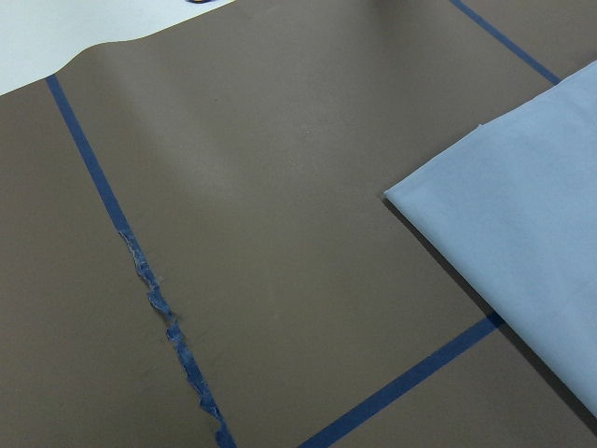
Q: I'm checking: pixel 320,134 further than 0.2 metres from the camera? Yes or no?
A: yes
Q: What's the distance to pixel 488,88 from the camera position?
A: 0.398 metres
Q: Please identify which of pixel 414,54 and pixel 576,199 is nearest the camera.
A: pixel 576,199
